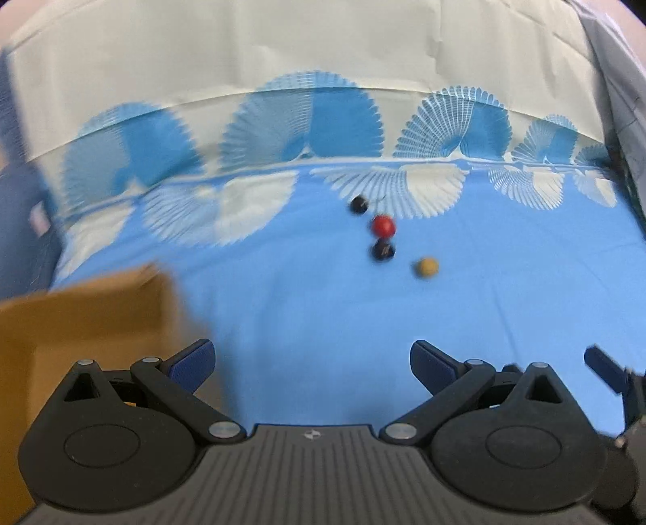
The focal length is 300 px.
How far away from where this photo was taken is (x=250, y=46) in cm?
32.7

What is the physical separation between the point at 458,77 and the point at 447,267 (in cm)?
33.8

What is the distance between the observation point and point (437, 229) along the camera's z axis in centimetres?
41.6

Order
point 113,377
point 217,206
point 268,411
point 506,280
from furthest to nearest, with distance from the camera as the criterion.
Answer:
point 217,206
point 506,280
point 268,411
point 113,377

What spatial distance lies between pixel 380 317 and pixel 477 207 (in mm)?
275

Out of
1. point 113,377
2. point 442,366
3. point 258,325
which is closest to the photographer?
point 113,377

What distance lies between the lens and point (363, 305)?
349 mm

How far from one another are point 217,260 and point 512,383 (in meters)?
0.365

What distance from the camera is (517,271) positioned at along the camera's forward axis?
14.78 inches

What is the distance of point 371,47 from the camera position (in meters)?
0.357

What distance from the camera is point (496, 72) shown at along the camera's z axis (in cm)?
38.8

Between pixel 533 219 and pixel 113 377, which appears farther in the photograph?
pixel 533 219

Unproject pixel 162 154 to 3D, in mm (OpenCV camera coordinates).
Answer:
(-238, -180, 401)

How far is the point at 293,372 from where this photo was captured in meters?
0.304

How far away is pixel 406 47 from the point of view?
361 millimetres

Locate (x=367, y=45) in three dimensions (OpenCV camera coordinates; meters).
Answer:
(0.079, -0.336, 0.354)

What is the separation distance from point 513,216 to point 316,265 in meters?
0.362

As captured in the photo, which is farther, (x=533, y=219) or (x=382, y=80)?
(x=533, y=219)

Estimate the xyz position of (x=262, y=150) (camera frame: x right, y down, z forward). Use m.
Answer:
(-0.082, -0.188, 0.441)

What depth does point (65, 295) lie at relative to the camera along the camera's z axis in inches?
8.38

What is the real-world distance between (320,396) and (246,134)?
373 mm

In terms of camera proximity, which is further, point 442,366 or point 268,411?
point 268,411

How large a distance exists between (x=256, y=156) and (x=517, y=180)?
50.1cm
